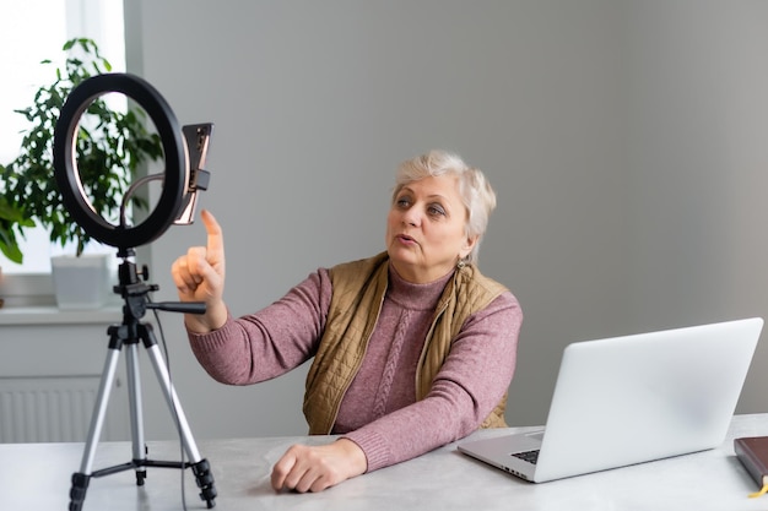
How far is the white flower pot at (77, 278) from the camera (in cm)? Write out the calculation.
Endpoints: (52, 281), (110, 281)
Real span ≈ 19.3 cm
Apparent span = 110 - 52 = 58 px
Focal length ≈ 970 px
Distance from the camera = focal length · real span / apparent span = 970 · 19.3 / 58 = 322.8 cm
